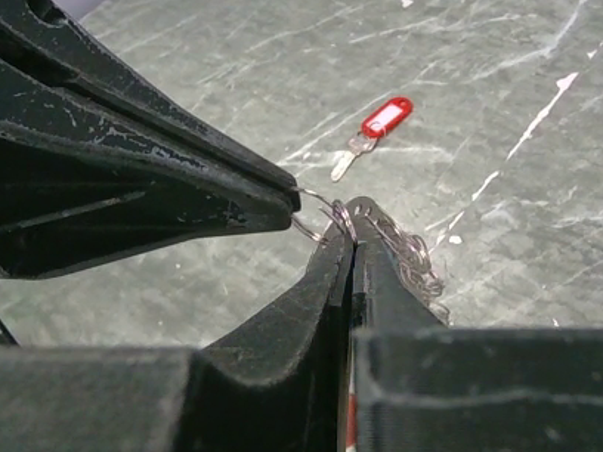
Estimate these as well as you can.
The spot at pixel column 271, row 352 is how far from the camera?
3.1 inches.
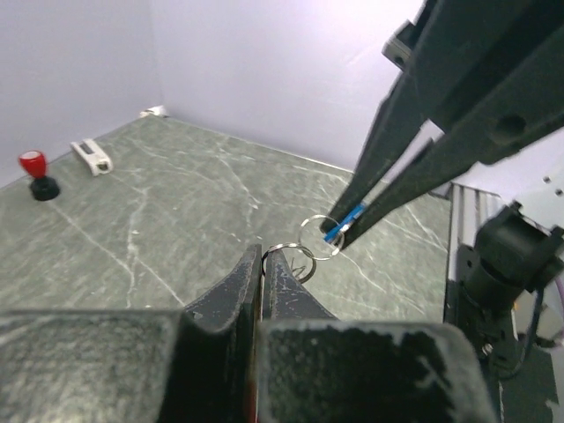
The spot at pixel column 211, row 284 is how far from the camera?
18.1 inches.
